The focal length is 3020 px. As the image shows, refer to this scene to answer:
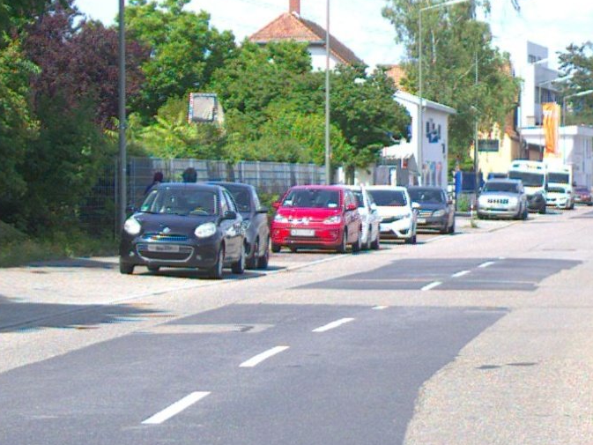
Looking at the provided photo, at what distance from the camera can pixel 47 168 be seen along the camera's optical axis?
2201 inches

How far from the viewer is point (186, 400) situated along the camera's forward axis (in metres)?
21.3

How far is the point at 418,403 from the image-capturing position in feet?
69.0

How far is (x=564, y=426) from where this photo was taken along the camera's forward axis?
65.3ft

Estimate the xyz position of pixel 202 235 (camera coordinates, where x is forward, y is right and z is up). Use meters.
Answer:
(48.40, -1.51, -0.20)

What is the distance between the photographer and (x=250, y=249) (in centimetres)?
4904

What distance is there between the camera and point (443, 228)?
79.0 m

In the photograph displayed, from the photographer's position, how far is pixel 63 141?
57.5 m

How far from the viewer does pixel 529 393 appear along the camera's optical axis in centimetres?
2267

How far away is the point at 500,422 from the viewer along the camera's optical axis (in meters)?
20.0
